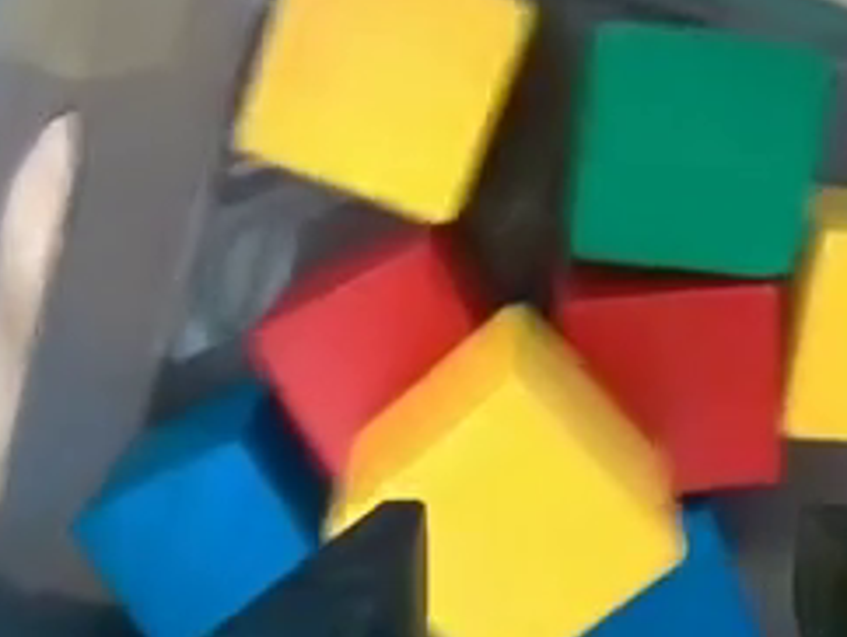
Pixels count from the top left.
Estimate depth: the yellow block @ (397, 33).
A: 0.14 m
B: 0.28 m
Answer: A
i need the depth for the red block @ (677, 334)
A: 0.15 m
B: 0.10 m
Answer: A
